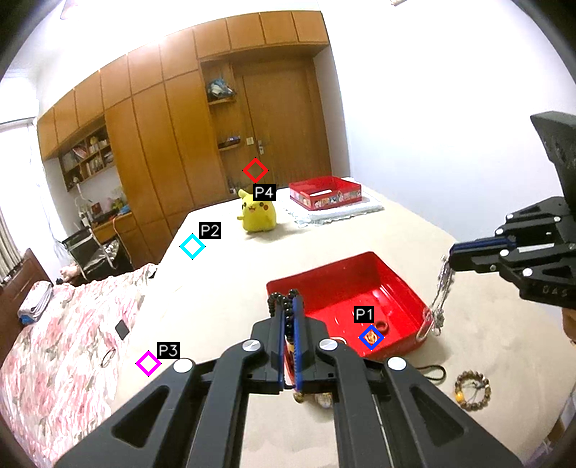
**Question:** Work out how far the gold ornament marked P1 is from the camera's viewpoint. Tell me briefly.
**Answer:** Close to 13.9 inches.

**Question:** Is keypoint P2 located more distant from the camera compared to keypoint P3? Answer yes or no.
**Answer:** Yes

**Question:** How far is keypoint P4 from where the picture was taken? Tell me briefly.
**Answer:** It's roughly 103.8 inches from the lens.

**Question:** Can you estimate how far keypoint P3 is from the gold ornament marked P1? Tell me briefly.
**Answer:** Looks like 18.2 inches.

